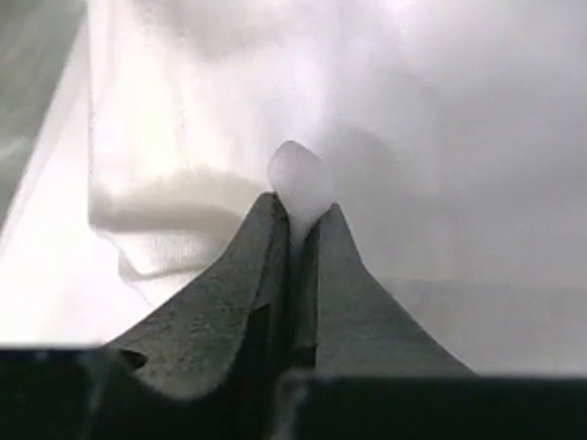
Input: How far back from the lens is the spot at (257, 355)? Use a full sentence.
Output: The estimated depth of the spot at (257, 355) from the camera is 3.2 in.
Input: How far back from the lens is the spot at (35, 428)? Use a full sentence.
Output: The estimated depth of the spot at (35, 428) from the camera is 1.4 in.
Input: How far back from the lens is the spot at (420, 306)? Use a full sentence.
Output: The estimated depth of the spot at (420, 306) from the camera is 8.4 in.
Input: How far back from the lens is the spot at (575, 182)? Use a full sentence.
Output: The estimated depth of the spot at (575, 182) from the camera is 7.3 in.
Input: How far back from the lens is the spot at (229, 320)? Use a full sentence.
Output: The estimated depth of the spot at (229, 320) from the camera is 3.6 in.
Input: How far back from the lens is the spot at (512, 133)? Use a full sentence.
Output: The estimated depth of the spot at (512, 133) from the camera is 7.2 in.
